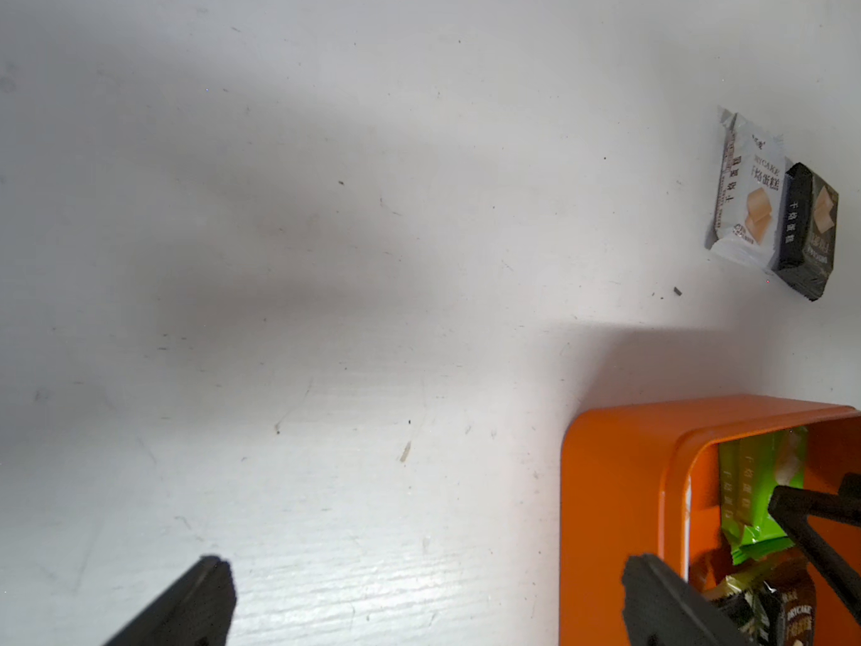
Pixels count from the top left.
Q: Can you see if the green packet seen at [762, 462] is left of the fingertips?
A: no
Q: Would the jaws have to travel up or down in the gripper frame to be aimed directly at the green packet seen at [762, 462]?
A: down
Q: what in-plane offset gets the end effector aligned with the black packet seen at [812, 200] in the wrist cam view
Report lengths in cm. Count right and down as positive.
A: [+26.5, -3.2]
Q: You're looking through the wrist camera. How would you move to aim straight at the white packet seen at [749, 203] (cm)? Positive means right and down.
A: [+19.5, -3.8]
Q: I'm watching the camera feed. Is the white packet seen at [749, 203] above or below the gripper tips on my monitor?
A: above
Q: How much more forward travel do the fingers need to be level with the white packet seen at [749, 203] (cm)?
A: 20.1
